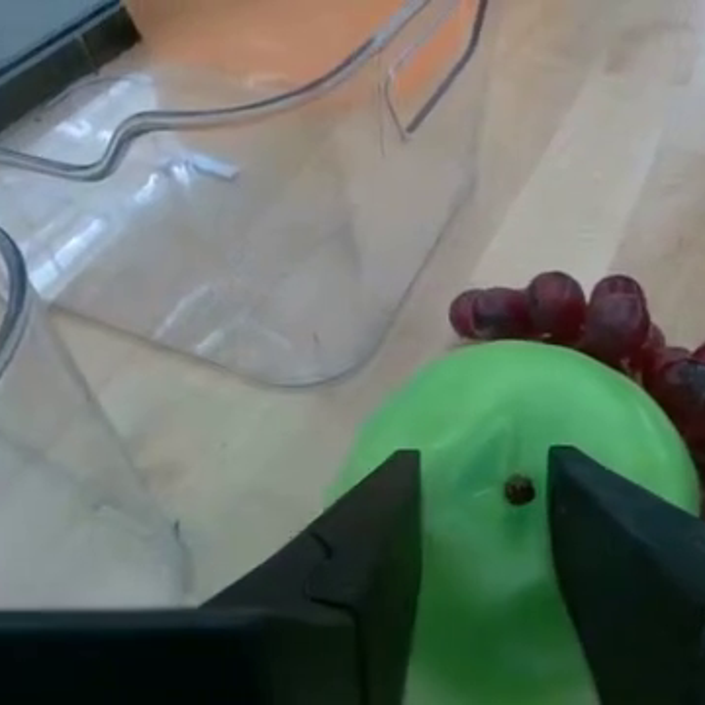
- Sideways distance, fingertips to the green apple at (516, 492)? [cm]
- 0.6 cm to the right.
